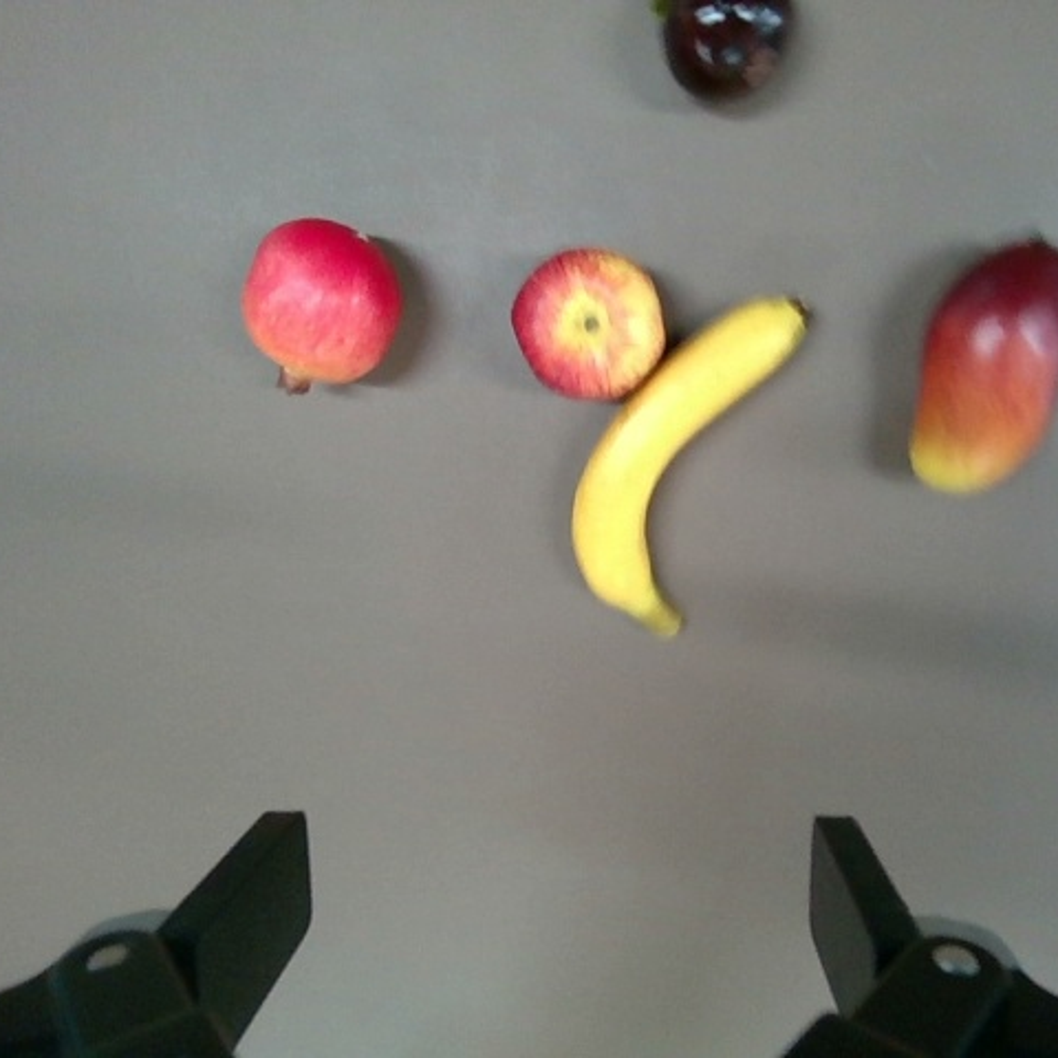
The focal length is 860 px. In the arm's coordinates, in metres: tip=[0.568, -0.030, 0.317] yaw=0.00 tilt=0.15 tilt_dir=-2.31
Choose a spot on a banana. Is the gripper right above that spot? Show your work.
Banana: at (717, 364)
Spot straight below the gripper: (649, 543)
Error right in the picture ≈ 0.036 m
Error up in the picture ≈ 0.093 m
Picture right, in the arm's axes = (cos(yaw), sin(yaw)) = (cos(0.00), sin(0.00)) = (1.000, 0.000)
Picture up, in the arm's axes = (-sin(yaw), cos(yaw)) = (0.000, 1.000)
Move = error right × picture right + error up × picture up = 0.036 × (1.000, 0.000) + 0.093 × (0.000, 1.000) = (0.036, 0.093) m
Goal = tip + move = (0.568, -0.030) + (0.036, 0.093) = (0.604, 0.063) m
Length of the move = √(0.036² + 0.093²) = 0.100 m
Lined up (within 0.02 m)? 0.100 ≥ 0.02, so no
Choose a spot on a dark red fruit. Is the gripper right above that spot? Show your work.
Dark red fruit: at (726, 45)
Spot straight below the gripper: (649, 543)
Error right in the picture ≈ 0.039 m
Error up in the picture ≈ 0.233 m
Picture right, in the arm's axes = (cos(yaw), sin(yaw)) = (cos(0.00), sin(0.00)) = (1.000, 0.000)
Picture up, in the arm's axes = (-sin(yaw), cos(yaw)) = (0.000, 1.000)
Move = error right × picture right + error up × picture up = 0.039 × (1.000, 0.000) + 0.233 × (0.000, 1.000) = (0.039, 0.233) m
Goal = tip + move = (0.568, -0.030) + (0.039, 0.233) = (0.607, 0.203) m
Length of the move = √(0.039² + 0.233²) = 0.236 m
Lined up (within 0.02 m)? 0.236 ≥ 0.02, so no
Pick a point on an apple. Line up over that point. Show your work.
Apple: at (589, 320)
Spot straight below the gripper: (649, 543)
Error right in the picture ≈ -0.024 m
Error up in the picture ≈ 0.114 m
Picture right, in the arm's axes = (cos(yaw), sin(yaw)) = (cos(0.00), sin(0.00)) = (1.000, 0.000)
Picture up, in the arm's axes = (-sin(yaw), cos(yaw)) = (0.000, 1.000)
Move = error right × picture right + error up × picture up = -0.024 × (1.000, 0.000) + 0.114 × (0.000, 1.000) = (-0.024, 0.114) m
Goal = tip + move = (0.568, -0.030) + (-0.024, 0.114) = (0.544, 0.084) m
Length of the move = √((-0.024)² + 0.114²) = 0.116 m
Already lined up (within 0.02 m)? 0.116 ≥ 0.02, so no
